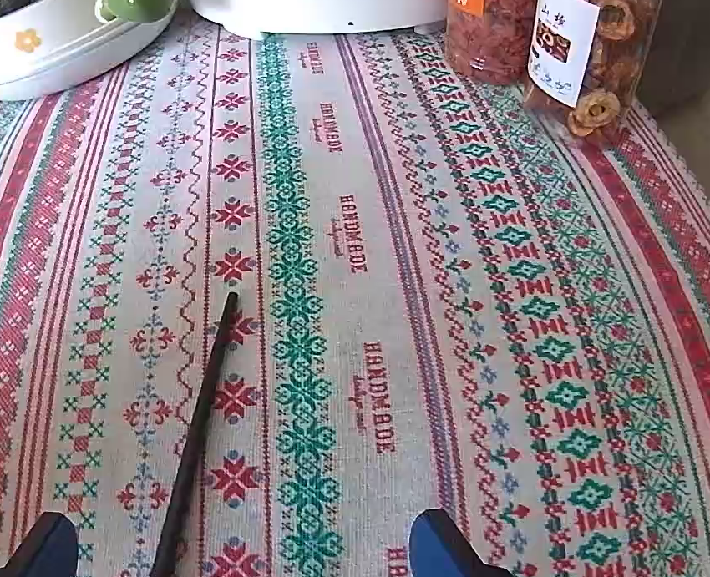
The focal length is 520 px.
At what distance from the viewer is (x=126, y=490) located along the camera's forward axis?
14.5 centimetres

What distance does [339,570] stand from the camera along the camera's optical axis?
13.3cm

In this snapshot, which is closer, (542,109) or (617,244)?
(617,244)

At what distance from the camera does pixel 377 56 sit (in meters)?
0.29

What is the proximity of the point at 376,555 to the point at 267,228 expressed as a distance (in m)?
0.13

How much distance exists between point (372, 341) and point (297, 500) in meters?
0.06

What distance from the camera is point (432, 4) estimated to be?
27.8 centimetres

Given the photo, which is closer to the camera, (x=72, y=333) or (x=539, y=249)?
(x=72, y=333)

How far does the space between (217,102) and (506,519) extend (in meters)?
0.24

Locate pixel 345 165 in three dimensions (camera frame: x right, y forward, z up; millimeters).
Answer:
(-3, 231, 56)

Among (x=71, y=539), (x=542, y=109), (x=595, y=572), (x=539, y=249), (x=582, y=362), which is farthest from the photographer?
(x=542, y=109)

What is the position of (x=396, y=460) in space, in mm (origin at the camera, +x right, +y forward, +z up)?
(14, 153, -52)

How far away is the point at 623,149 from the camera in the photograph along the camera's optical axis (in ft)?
0.82

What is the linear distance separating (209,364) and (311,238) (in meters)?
0.07

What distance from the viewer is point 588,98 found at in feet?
0.72

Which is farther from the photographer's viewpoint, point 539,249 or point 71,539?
point 539,249

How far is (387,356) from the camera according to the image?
0.17m

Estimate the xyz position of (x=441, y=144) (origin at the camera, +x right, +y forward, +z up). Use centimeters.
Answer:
(4.3, 24.0, 6.9)

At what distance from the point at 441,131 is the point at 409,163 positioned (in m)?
0.03

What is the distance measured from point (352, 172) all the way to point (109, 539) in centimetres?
17.8

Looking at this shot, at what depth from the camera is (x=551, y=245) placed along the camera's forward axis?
0.21 m

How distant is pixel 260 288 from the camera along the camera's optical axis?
0.19 m

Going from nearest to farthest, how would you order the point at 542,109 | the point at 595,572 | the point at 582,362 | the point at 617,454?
the point at 595,572 → the point at 617,454 → the point at 582,362 → the point at 542,109
